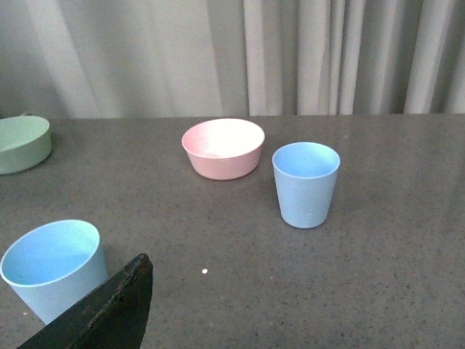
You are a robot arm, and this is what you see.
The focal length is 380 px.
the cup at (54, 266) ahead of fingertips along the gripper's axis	0.187 m.
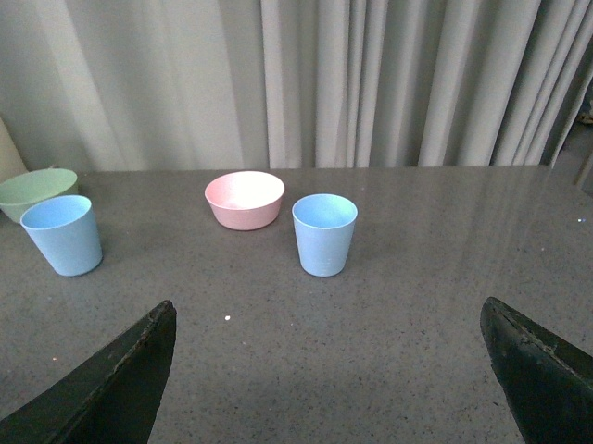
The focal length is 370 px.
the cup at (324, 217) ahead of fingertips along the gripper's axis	0.340 m.
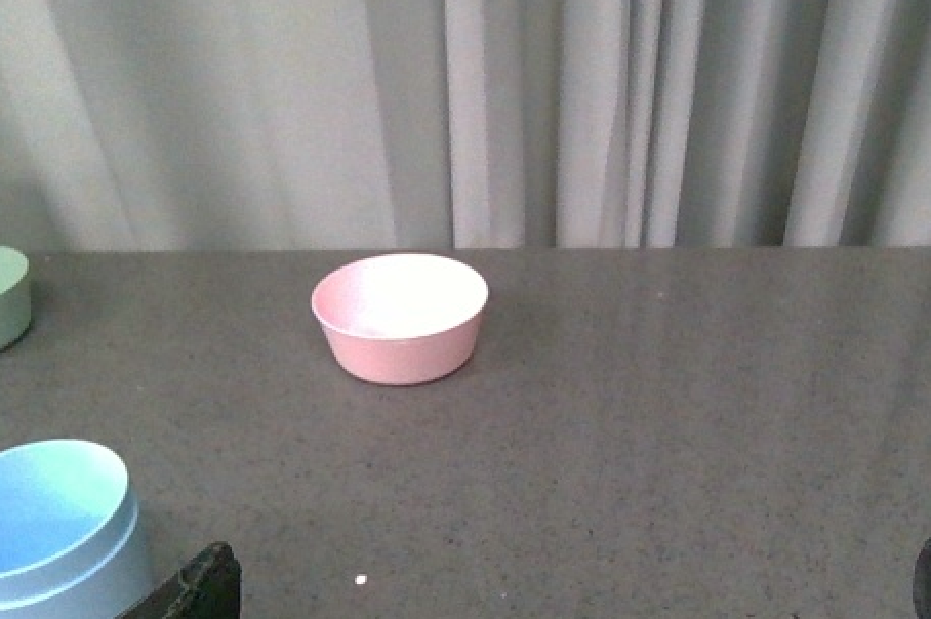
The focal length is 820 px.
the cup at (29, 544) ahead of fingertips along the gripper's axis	0.189 m.
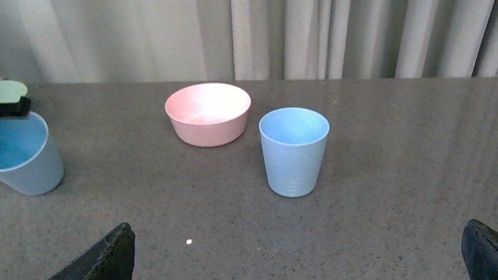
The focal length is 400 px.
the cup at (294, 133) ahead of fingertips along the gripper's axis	0.340 m.
